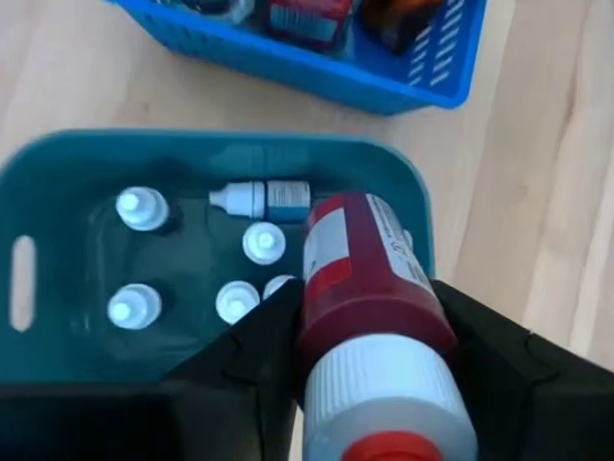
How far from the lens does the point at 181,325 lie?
0.660 feet

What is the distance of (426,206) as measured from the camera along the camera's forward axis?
160 millimetres

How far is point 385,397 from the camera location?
6.1cm

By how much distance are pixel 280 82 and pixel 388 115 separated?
0.06m

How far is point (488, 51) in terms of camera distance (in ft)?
0.78

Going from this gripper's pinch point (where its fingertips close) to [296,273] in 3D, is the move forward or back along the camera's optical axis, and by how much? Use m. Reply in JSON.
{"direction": "forward", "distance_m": 0.101}

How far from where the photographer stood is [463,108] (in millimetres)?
232

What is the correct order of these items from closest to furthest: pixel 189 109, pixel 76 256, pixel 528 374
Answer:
pixel 528 374
pixel 76 256
pixel 189 109

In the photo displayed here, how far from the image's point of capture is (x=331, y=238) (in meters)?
0.11

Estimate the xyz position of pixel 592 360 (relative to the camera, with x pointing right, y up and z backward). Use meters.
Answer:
(0.167, -0.076, -0.233)

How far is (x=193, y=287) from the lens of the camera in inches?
7.99

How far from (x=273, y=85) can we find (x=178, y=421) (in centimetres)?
20.3

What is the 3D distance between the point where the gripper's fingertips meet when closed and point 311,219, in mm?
34

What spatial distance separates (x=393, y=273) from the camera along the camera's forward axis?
85 mm

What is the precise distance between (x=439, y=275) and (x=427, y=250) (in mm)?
70

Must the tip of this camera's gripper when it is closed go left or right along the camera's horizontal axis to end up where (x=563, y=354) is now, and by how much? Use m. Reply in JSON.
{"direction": "right", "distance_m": 0.025}

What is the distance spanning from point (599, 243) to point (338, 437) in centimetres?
24.6

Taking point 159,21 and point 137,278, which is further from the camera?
point 137,278

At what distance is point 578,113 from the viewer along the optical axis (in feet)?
0.80

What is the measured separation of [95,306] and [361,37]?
18.8 cm

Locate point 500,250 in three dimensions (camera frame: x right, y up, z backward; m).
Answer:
(0.110, -0.011, -0.229)

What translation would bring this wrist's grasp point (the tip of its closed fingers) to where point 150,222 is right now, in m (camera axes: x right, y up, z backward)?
(-0.078, 0.021, -0.058)

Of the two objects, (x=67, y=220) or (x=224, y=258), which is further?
(x=224, y=258)

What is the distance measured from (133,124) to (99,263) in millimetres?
68

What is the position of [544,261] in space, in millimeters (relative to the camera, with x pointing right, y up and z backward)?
(137, -18, -233)

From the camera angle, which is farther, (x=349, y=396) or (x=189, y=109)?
(x=189, y=109)

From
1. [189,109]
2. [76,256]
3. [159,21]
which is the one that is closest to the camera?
[159,21]
